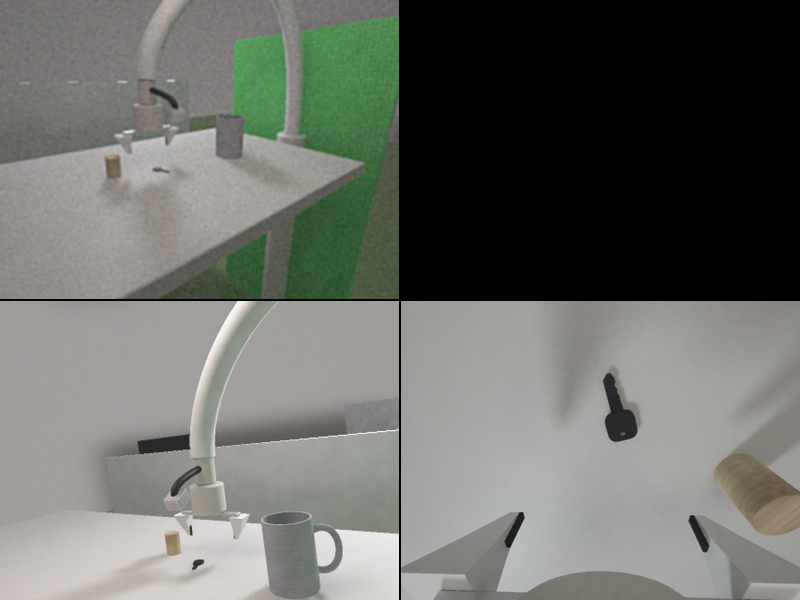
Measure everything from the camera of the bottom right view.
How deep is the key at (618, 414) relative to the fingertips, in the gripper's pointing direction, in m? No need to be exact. 0.03 m
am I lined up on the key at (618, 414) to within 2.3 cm no
